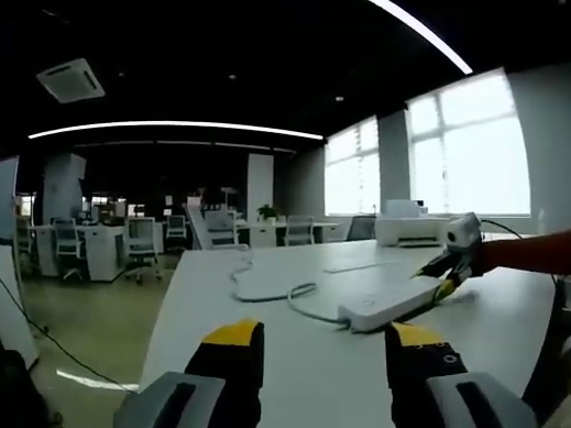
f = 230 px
Q: distance between the power strip at <391, 304> and the spot at <492, 143>?
approx. 2.76 m
From where the camera sits, does the power strip at <391, 304> lie nearer than the spot at <289, 173>?
yes
camera to the spot at <437, 160> longer than camera to the spot at <250, 228>?
no
Find the depth of the spot at <417, 187>.
approx. 2.82 m
the camera and the spot at <387, 184> less than 5.6 m apart?
yes
What distance separates the spot at <419, 233> from the camera?
approx. 1.12 m
